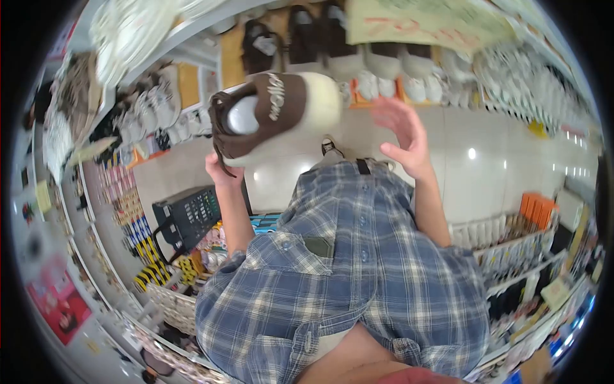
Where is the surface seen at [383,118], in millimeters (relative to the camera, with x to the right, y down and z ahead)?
(127, -142, 310)

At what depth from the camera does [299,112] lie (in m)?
0.186

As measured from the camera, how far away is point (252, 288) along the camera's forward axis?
0.221 meters

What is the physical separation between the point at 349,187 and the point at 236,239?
0.862 ft

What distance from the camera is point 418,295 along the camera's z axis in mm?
188

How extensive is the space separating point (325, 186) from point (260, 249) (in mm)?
212

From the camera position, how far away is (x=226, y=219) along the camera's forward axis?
1.312 ft

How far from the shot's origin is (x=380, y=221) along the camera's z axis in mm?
313

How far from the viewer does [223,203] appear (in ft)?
1.268

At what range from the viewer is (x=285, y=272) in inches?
9.04

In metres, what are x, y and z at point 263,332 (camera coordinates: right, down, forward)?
(-0.052, 0.145, 0.174)

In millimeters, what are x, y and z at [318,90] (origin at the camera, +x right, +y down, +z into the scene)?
(7, -114, 184)

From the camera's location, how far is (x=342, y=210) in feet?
1.005

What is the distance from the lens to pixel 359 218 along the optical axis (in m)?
0.307
